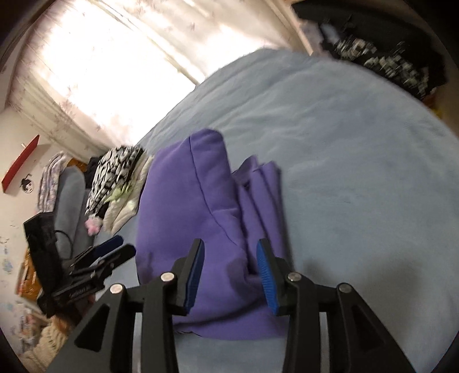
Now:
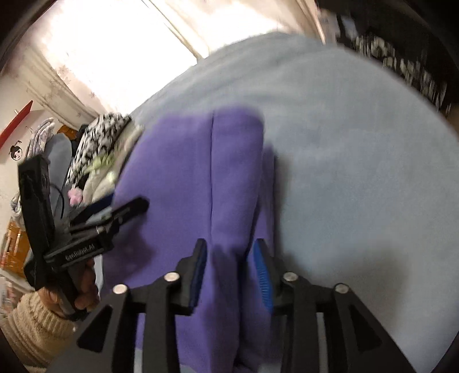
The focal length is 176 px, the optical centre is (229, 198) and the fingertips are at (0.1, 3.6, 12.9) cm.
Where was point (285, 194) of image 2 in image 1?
[290, 204]
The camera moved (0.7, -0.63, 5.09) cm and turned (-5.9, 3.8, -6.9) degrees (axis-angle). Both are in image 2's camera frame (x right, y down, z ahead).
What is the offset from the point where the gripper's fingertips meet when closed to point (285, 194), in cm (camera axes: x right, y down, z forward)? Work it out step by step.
Match in image 1: (290, 204)
Lens distortion: small
With the camera's turn undone = (290, 204) rotated by (5.9, -3.8, 6.9) degrees = (277, 192)
Disparity in x = 277 - 285 = -8 px, too small to triangulate
Depth ≈ 19.0 cm
Right of the camera = (x - centre x) · depth / focal length = (285 - 229) · 19.0 / 176 = 6.0 cm
Down from the camera = (y - centre y) · depth / focal length = (194 - 198) · 19.0 / 176 = -0.4 cm
From the fingertips = (right, down, depth) - fingertips = (6.0, -0.4, 19.0) - (0.1, 3.6, 12.9) = (5.9, -4.0, 6.1) cm
Is that point where the fingertips would close? no
